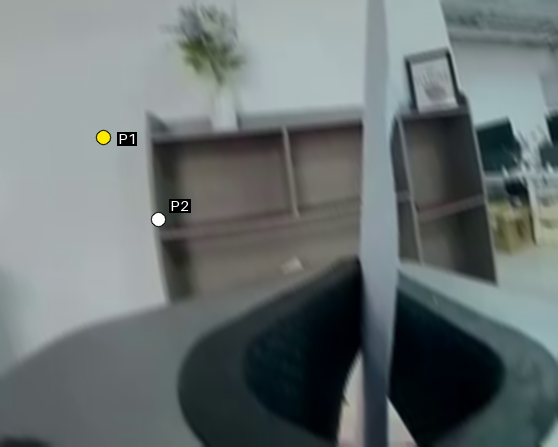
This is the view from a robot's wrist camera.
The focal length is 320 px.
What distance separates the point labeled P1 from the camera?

84.1 cm.

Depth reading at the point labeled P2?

75.8 cm.

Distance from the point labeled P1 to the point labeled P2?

30.8 cm.

